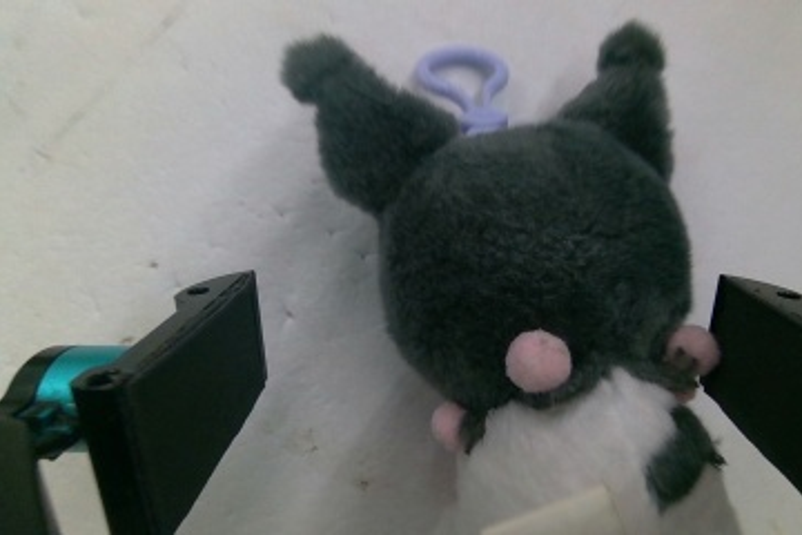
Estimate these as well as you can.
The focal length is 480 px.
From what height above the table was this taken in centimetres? 13
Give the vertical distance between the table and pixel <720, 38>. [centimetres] 0
